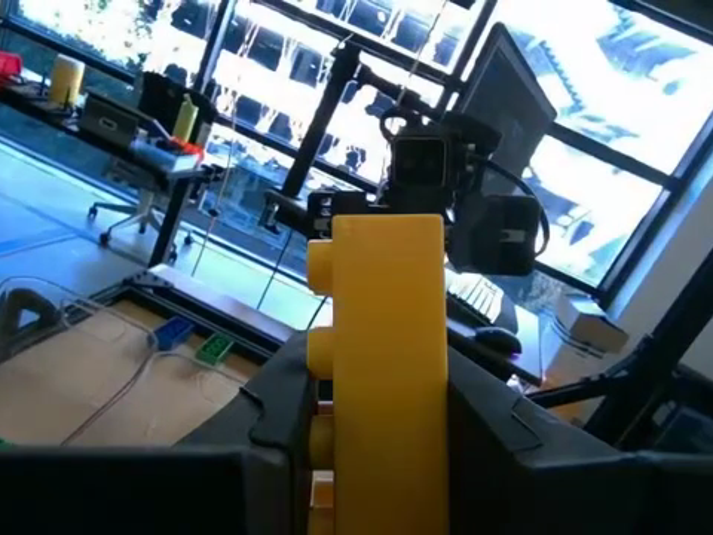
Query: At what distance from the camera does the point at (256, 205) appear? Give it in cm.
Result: It's roughly 349.3 cm from the lens.
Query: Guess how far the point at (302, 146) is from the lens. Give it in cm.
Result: I'd say 123.8 cm.
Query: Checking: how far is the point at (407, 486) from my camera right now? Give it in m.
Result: About 0.078 m.
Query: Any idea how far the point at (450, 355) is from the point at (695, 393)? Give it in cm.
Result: roughly 368.4 cm
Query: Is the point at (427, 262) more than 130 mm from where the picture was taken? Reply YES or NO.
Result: NO
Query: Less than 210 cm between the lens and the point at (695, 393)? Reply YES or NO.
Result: NO
